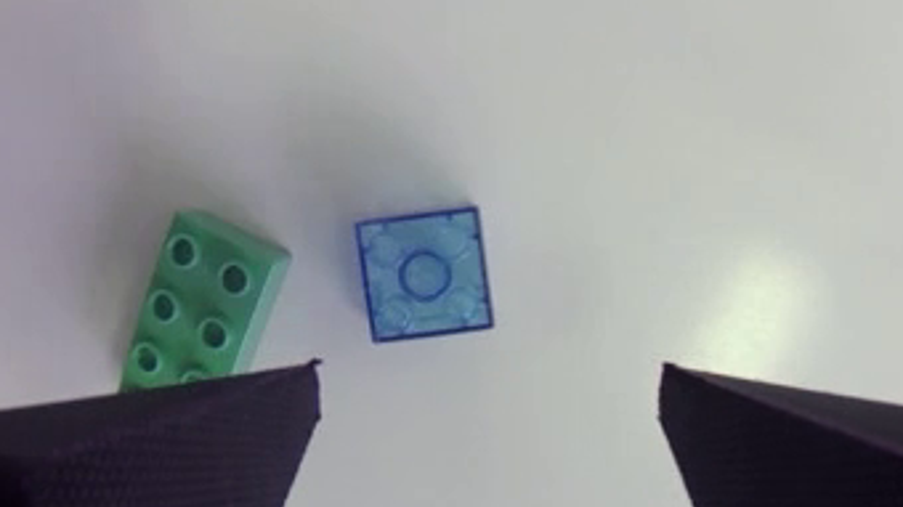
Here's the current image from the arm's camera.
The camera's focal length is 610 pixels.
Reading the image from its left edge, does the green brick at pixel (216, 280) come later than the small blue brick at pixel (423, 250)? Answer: no
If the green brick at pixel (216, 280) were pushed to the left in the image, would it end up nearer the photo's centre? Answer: no
